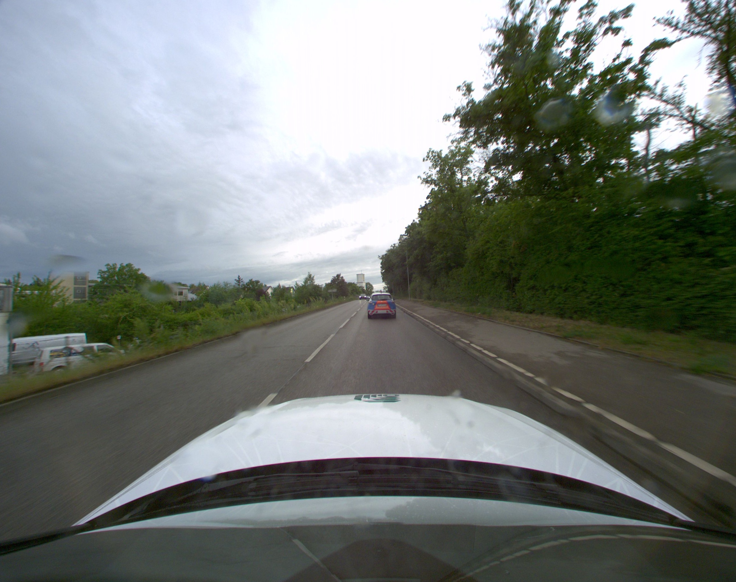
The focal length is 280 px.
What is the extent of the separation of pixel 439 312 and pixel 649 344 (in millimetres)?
11759

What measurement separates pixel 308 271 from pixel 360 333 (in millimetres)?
47257

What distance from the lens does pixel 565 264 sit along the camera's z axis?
9599 millimetres

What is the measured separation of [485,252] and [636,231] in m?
8.96

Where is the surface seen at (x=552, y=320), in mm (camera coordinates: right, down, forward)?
(6174, 1058, 9495)

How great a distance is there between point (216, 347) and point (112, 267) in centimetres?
7715

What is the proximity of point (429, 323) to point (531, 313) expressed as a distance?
434 centimetres

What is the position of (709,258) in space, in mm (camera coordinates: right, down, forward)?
(7752, -707, 6347)

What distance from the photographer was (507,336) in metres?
7.64

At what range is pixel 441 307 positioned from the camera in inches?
773

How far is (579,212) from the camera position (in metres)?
8.54

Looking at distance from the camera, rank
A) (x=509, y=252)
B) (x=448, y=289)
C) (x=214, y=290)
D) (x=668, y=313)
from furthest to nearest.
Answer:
(x=214, y=290)
(x=448, y=289)
(x=509, y=252)
(x=668, y=313)

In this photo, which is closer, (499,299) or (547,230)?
(547,230)

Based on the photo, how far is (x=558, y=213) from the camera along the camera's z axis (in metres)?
9.17

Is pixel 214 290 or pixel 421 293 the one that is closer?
pixel 421 293

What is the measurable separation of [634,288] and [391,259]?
51.6 m

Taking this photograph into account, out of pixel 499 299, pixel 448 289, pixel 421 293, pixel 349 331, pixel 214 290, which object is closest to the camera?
pixel 349 331

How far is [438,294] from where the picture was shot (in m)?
28.3

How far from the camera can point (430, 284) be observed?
33736 millimetres

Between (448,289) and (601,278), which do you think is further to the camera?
(448,289)

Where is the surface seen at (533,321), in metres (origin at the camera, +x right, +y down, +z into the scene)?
(5.46, 1.10, 9.41)

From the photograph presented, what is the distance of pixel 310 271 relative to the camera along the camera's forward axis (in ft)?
183

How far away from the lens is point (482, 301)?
54.6 feet
